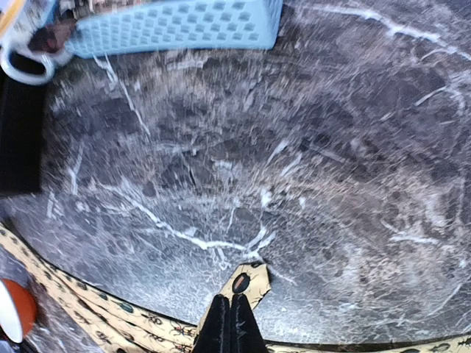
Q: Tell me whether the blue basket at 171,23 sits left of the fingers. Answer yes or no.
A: yes
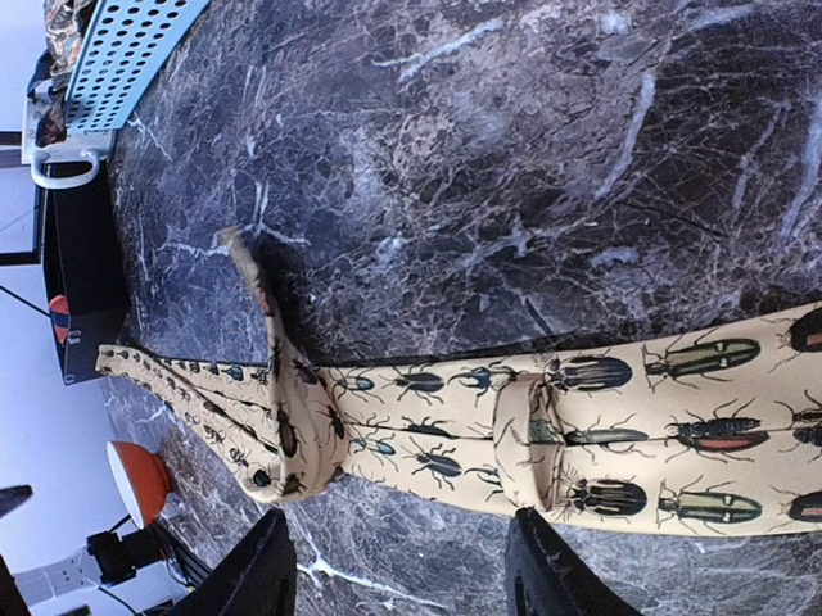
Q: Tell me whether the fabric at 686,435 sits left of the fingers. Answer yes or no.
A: no
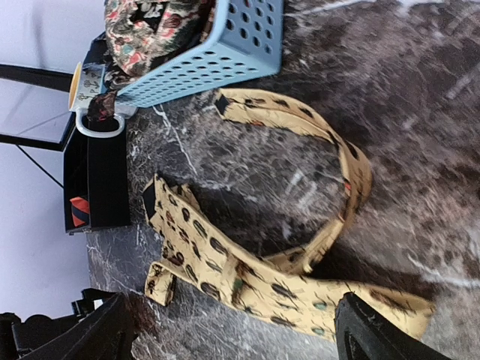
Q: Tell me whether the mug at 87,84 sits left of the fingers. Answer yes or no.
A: yes
